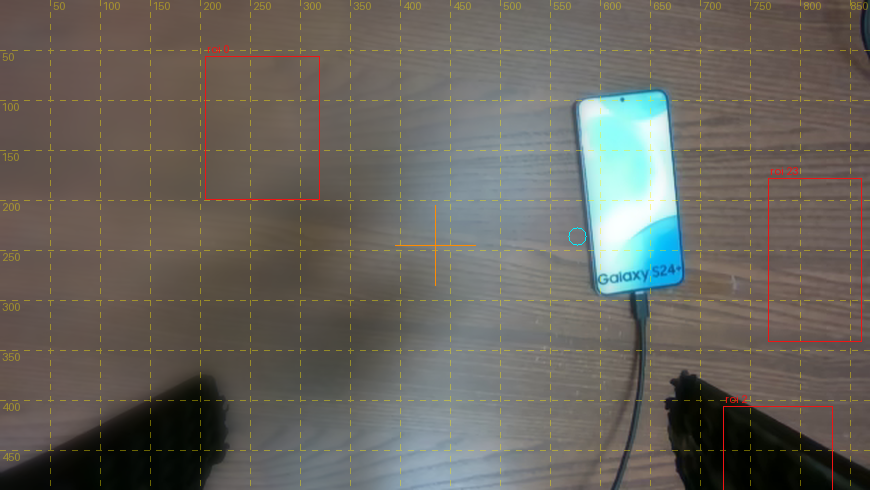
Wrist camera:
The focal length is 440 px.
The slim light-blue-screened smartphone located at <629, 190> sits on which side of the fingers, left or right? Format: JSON {"answer": "right"}
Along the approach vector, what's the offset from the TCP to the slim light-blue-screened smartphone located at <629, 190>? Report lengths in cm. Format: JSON {"answer_cm": 26.1}
